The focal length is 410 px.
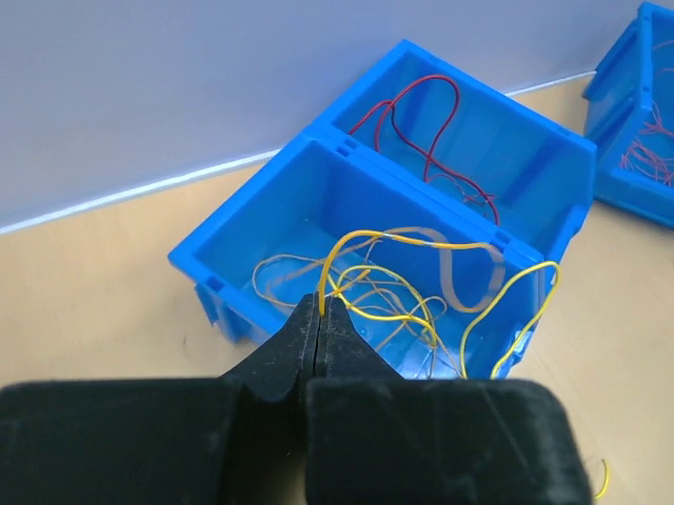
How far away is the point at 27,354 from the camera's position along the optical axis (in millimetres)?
326

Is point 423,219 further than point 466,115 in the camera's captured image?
No

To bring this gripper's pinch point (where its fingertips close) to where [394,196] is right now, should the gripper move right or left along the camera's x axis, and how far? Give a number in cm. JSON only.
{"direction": "right", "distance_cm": 4.7}

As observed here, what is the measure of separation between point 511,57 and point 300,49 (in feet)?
0.94

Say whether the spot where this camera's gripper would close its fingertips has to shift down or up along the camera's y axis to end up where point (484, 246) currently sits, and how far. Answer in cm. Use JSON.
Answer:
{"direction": "up", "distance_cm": 2.5}

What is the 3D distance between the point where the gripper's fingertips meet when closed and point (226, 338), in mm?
221

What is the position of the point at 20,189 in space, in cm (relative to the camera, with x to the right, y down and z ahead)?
(-27.0, -5.8, 34.4)

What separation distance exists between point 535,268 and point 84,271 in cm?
37.2

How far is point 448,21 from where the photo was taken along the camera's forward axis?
399 mm

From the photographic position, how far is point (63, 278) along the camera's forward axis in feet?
1.17

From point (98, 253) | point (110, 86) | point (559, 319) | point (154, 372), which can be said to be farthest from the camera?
point (559, 319)

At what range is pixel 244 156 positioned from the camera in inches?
17.03

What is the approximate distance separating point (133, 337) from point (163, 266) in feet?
0.22

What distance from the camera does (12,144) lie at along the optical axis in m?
0.31

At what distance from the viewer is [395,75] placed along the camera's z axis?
37.9cm

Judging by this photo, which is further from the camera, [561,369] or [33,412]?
[561,369]

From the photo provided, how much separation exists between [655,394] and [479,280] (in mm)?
220

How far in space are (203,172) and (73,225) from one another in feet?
0.43

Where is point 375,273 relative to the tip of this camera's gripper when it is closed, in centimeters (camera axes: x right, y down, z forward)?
(3.9, -0.2, 24.3)

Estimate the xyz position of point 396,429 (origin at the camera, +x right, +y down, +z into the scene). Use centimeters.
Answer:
(0.4, 1.3, 3.1)

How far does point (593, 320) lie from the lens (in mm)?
406

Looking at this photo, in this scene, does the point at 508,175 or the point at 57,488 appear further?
the point at 508,175

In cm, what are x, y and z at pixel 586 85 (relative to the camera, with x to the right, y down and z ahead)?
(34.9, -24.5, 57.9)

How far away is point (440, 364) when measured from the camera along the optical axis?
1.190ft

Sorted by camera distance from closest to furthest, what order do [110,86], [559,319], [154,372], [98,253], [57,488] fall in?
[57,488] < [110,86] < [154,372] < [98,253] < [559,319]

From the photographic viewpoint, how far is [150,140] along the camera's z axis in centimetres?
36.3

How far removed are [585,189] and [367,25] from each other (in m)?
0.25
